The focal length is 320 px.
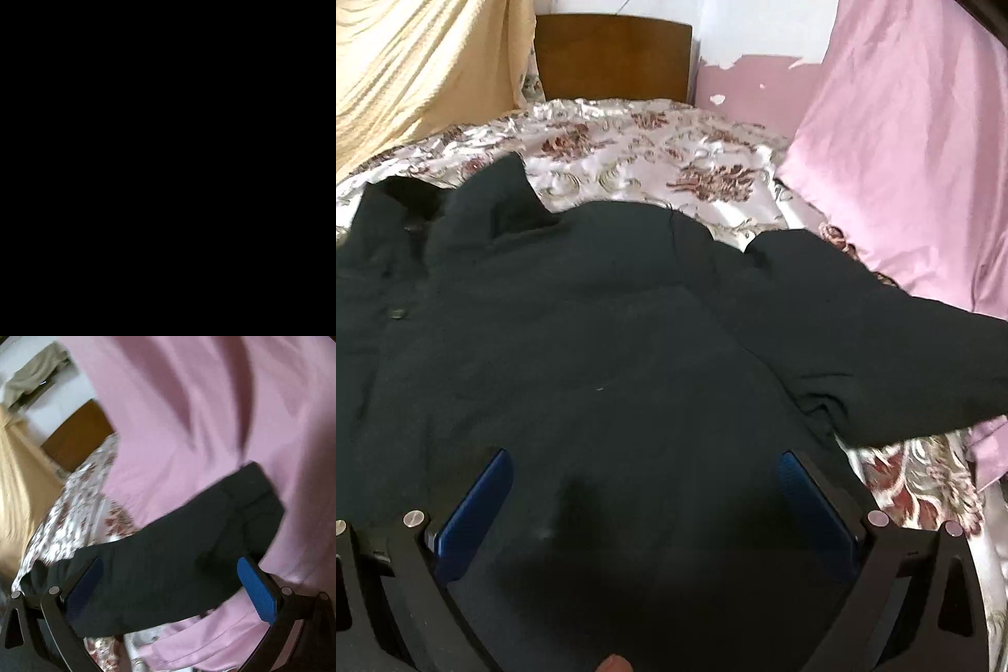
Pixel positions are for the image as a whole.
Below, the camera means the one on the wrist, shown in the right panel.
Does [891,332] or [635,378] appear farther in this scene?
[891,332]

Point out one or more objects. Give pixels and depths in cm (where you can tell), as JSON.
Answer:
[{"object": "yellow cloth", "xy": [382, 88]}, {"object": "floral bedspread", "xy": [651, 140], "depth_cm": 62.5}, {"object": "wooden headboard", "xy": [612, 54]}, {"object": "dark jacket", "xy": [547, 372], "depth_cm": 16.2}, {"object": "pink sheet", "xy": [924, 155]}, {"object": "button", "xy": [399, 312], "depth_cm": 17.8}]

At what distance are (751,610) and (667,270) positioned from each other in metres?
0.215

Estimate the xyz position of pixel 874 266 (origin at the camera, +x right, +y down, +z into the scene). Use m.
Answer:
(0.290, -0.103, 0.381)

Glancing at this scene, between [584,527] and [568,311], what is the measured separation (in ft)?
0.421

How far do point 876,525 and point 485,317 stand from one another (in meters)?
0.224

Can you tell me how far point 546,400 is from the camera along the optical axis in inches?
5.93

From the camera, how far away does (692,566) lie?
11.5cm

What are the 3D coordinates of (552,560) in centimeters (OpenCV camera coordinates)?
(-5.0, 9.6, 10.5)

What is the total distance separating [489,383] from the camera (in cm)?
15.2

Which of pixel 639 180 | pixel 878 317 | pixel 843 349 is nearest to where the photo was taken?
pixel 843 349

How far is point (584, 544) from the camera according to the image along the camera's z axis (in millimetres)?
113

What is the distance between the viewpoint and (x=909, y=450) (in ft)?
0.569

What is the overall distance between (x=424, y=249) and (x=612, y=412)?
0.244 meters

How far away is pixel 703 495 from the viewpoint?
138 millimetres

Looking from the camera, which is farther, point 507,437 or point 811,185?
point 811,185

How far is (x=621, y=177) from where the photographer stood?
0.444 m

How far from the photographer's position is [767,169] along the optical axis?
1.669 ft
